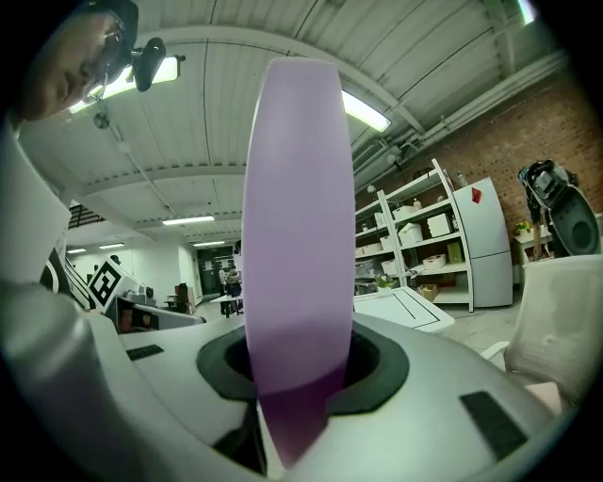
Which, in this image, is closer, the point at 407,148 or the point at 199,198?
the point at 407,148

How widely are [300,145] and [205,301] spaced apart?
293.09 inches

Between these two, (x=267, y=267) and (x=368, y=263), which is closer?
(x=267, y=267)

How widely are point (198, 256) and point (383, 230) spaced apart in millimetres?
6927

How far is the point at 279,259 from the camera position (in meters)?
0.053

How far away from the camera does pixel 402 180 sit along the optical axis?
7.842 feet

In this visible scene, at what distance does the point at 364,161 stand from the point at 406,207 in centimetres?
115.5

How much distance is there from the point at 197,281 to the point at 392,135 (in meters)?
7.933

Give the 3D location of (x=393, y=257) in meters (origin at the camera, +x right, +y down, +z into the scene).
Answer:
(1.843, 0.363, 2.604)

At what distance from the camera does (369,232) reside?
9.017ft

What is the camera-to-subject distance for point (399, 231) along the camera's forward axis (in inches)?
84.13

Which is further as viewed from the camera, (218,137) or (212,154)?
(212,154)

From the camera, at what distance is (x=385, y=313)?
0.608m

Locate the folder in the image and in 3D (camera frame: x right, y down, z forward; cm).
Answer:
(298, 235), at (-0.2, -0.1, 5.3)

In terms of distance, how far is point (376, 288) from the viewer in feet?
8.066

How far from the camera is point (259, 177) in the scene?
0.182 feet

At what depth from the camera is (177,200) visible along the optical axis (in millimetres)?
2626

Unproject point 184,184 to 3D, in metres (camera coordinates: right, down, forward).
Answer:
(-2.353, -1.088, 2.239)
